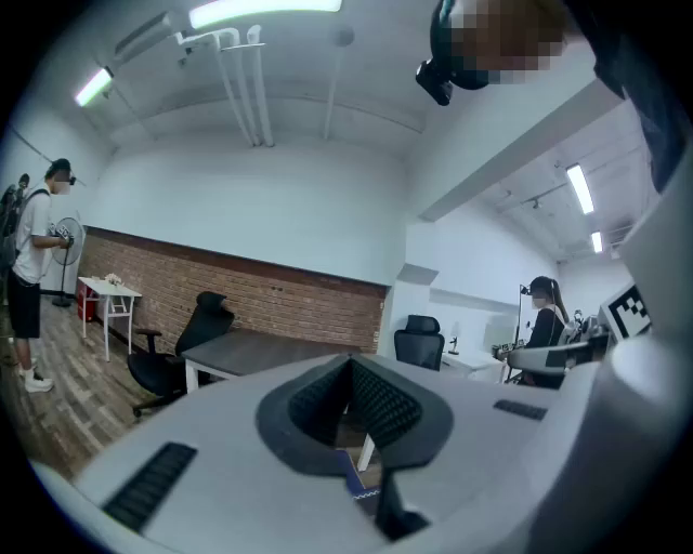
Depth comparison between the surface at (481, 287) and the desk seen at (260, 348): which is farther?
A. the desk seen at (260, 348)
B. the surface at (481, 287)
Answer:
B.
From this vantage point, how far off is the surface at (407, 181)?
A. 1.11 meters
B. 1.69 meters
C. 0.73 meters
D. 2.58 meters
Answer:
B.
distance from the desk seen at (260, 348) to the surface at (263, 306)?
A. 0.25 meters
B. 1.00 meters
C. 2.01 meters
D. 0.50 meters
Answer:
D.
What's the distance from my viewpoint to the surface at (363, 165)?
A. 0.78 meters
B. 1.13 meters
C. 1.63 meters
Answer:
C.
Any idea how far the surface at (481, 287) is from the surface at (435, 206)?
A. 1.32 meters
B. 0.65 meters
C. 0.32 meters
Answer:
A.
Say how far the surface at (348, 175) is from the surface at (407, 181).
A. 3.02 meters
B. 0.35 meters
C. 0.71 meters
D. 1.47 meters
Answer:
C.
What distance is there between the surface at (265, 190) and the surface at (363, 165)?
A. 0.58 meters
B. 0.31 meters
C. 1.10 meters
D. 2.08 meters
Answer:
C.
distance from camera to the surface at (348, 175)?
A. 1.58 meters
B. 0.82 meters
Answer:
A.
